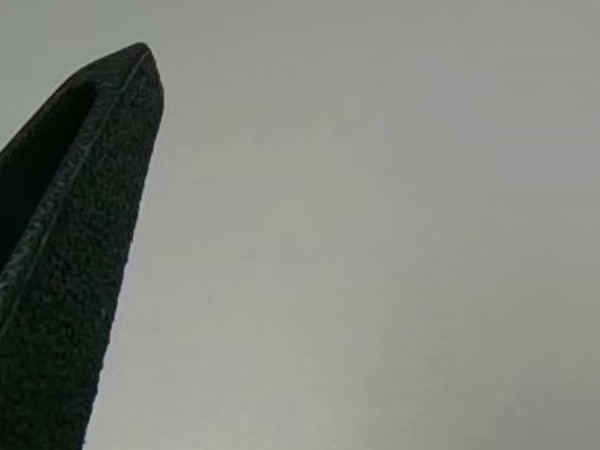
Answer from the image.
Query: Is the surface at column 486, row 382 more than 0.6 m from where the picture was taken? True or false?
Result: False.
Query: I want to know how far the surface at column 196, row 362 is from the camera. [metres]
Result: Around 0.266 m.
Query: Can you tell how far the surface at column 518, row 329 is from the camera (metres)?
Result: Around 0.249 m.
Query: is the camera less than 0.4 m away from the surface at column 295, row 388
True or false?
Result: True.
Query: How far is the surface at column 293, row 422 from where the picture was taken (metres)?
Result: Around 0.247 m.
